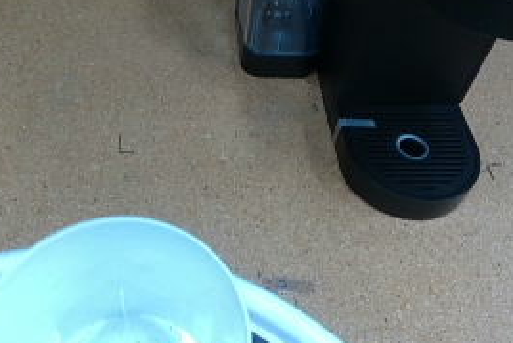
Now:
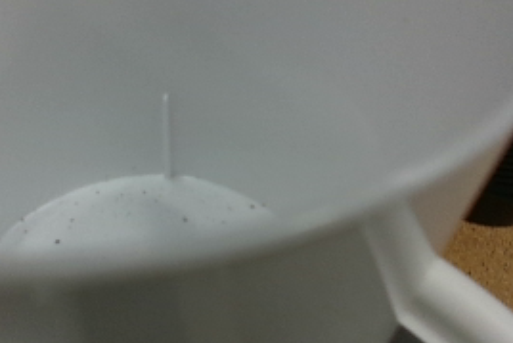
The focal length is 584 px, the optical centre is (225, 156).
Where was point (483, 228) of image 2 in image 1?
[413, 224]
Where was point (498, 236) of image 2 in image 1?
[426, 229]
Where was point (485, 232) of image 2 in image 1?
[415, 227]
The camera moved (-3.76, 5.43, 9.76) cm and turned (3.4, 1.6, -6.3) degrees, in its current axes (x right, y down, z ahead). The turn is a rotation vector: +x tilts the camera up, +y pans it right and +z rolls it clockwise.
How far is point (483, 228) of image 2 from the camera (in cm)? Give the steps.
In image 1: (413, 224)
Lens distortion: small
With the camera's turn undone = (413, 224) rotated by (-3.4, -1.6, 6.3) degrees = (386, 278)
Shift in x = 386 − 483 = -97 px
Pixels from centre = 386 − 225 = 161 px
Depth = (focal length × move right − pixels from centre × move ahead) / shift = (584 × (-3.76) − 161 × 9.76) / (-97) = (-2195.84 − 1571.36) / (-97) = -3767.2 / (-97) = 38.8 cm
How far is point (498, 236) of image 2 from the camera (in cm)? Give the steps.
In image 1: (426, 229)
Lens distortion: small
With the camera's turn undone = (426, 229) rotated by (-3.4, -1.6, 6.3) degrees = (399, 284)
Shift in x = 399 − 498 = -99 px
Pixels from centre = 399 − 225 = 174 px
Depth = (focal length × move right − pixels from centre × move ahead) / shift = (584 × (-3.76) − 174 × 9.76) / (-99) = (-2195.84 − 1698.24) / (-99) = -3894.08 / (-99) = 39.3 cm
